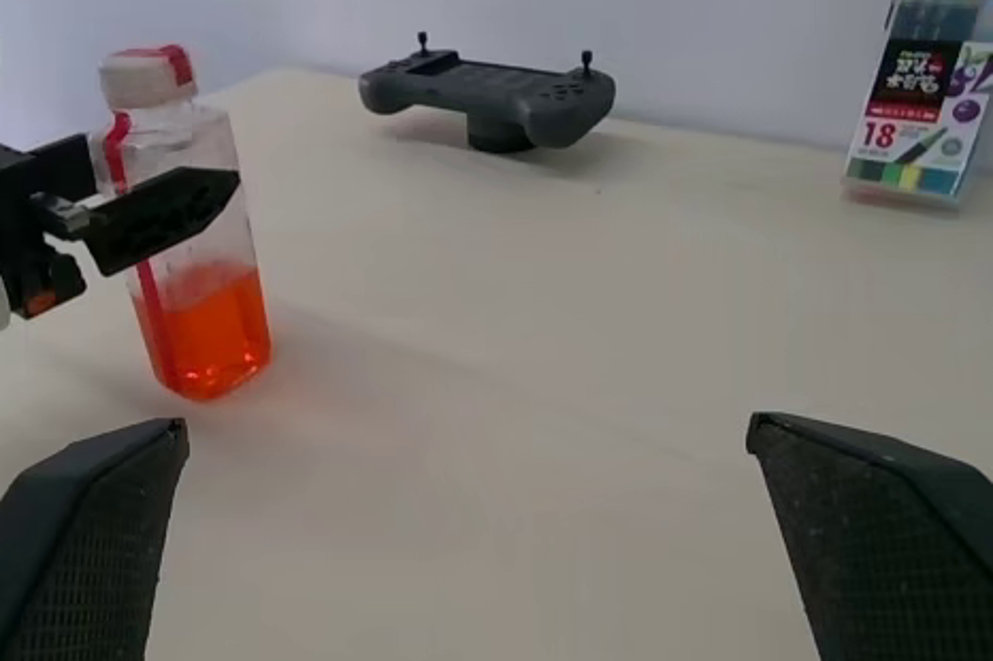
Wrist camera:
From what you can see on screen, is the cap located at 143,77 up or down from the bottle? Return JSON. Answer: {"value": "up"}
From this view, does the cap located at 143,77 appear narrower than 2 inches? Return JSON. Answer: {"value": true}
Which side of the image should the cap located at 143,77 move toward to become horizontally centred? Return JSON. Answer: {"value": "right"}
